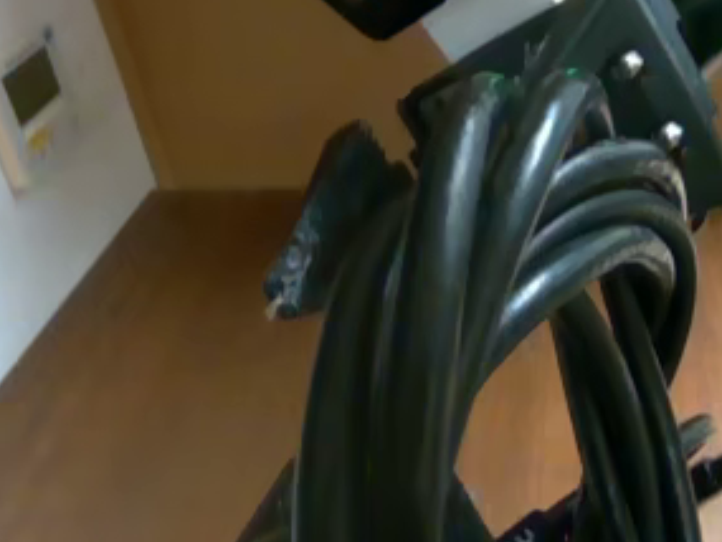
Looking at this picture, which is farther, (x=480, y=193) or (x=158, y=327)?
(x=158, y=327)

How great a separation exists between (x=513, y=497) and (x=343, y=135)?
15.34 inches

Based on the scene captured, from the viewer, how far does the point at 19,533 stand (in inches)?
25.55

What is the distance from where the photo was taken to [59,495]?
675 millimetres

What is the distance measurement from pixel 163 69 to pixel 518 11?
0.776m

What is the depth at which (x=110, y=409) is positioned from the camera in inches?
29.34

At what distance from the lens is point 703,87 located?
0.212m

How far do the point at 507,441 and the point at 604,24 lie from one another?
486 mm

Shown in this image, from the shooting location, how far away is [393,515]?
0.237 ft

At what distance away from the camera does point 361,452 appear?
75mm

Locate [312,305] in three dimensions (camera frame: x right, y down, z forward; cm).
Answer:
(-1.6, 1.1, 27.1)

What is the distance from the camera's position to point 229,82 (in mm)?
947

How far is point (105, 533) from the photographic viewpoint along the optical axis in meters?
0.638

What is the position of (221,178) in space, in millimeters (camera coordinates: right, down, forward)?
(-175, -118, 1036)

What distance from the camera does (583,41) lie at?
0.203 metres

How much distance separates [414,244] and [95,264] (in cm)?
92.0

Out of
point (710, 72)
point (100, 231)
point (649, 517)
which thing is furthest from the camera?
point (100, 231)

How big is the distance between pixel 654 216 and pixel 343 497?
0.060 metres

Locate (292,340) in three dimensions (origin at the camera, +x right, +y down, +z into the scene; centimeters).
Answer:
(-6.4, 6.4, 78.4)

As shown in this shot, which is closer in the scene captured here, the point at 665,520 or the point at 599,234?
the point at 599,234

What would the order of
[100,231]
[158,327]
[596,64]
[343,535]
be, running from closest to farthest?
[343,535] → [596,64] → [158,327] → [100,231]

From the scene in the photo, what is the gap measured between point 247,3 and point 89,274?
0.346 meters

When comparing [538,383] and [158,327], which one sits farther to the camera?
[158,327]
